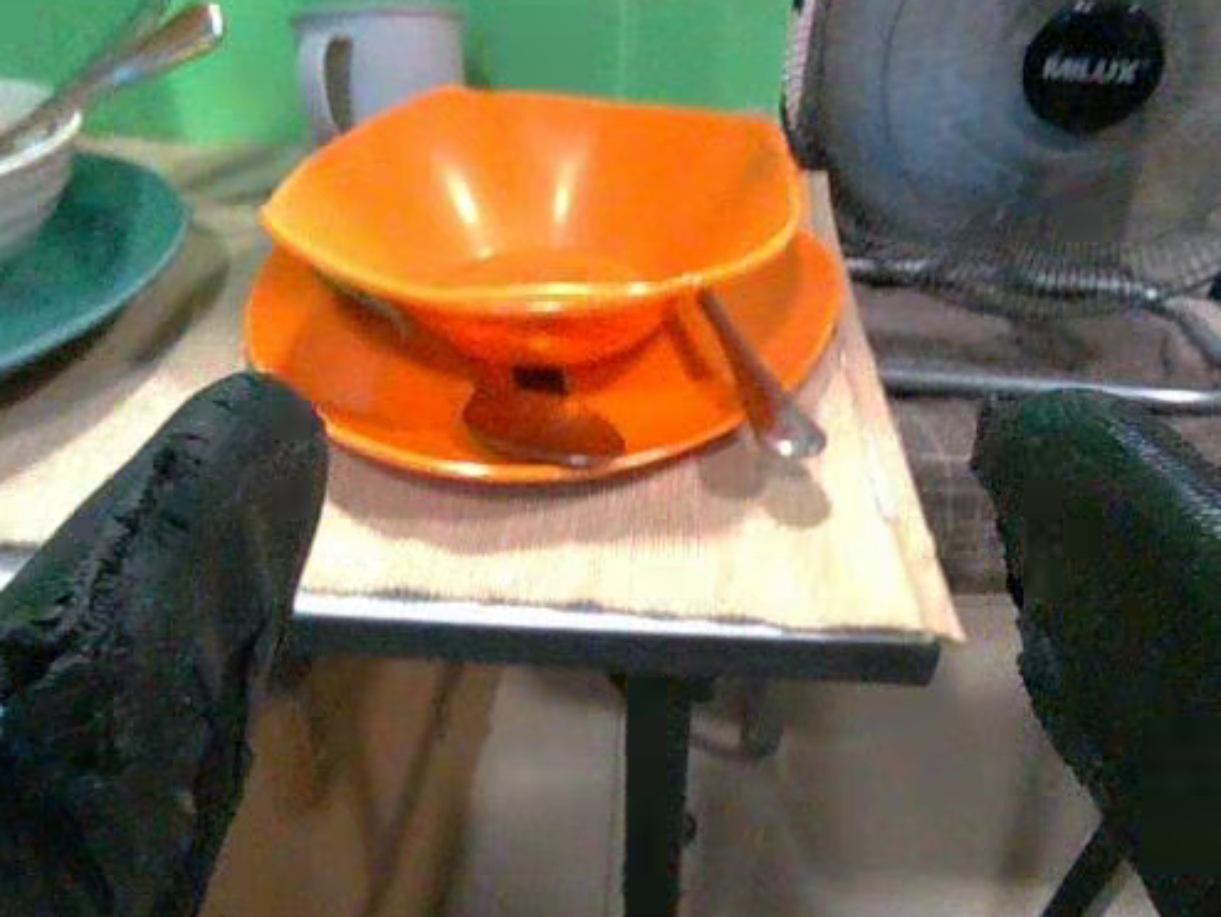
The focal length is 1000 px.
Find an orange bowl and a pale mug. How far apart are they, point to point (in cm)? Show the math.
Orange bowl: pixel (535, 226), depth ≈ 42.2 cm
Pale mug: pixel (367, 53), depth ≈ 43.8 cm
Offset in the image plane ≈ 10.8 cm
Depth offset = 43.8 − 42.2 = 1.6 cm
Total distance = √(offset in the image plane² + depth offset²) = √(10.8² + 1.6²) = 10.9 cm
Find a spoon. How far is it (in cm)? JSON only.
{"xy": [777, 421], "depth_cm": 30.3}
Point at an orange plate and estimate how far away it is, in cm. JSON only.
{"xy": [386, 386], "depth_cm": 33.1}
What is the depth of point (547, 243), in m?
0.42
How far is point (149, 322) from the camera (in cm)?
37.4
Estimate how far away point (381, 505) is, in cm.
28.6
